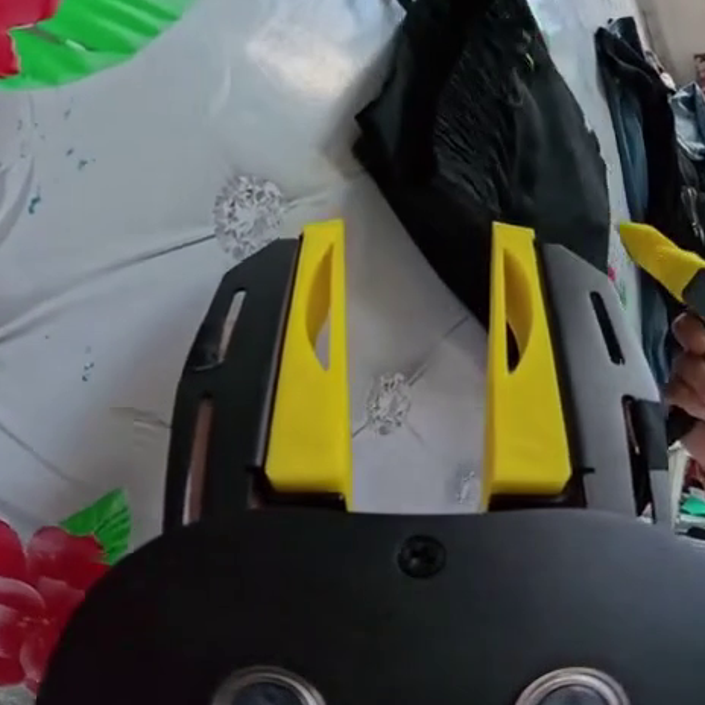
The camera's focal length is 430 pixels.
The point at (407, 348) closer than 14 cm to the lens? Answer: No.
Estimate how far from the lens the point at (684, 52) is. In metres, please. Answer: 1.408 m.
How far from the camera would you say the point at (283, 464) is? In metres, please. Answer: 0.074 m.
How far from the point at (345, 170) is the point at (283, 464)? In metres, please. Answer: 0.158 m.
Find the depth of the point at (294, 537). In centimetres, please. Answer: 6.0 cm.
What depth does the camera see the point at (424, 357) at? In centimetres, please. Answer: 25.3 cm.
